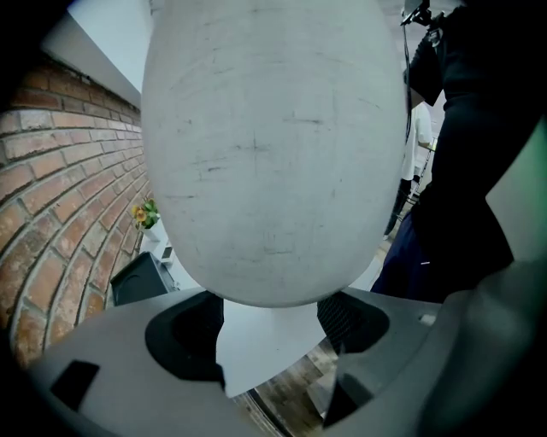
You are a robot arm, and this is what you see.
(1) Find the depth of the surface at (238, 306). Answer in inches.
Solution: 8.9 inches
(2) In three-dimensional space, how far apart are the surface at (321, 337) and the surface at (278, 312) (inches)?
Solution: 3.6 inches
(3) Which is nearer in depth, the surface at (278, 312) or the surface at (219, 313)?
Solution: the surface at (219, 313)
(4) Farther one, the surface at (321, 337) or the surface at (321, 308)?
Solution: the surface at (321, 337)
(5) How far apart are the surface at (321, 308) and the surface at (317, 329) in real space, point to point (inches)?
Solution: 7.0 inches
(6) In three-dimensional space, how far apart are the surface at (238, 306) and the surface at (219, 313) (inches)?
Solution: 7.6 inches
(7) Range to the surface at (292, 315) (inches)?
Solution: 8.2 inches
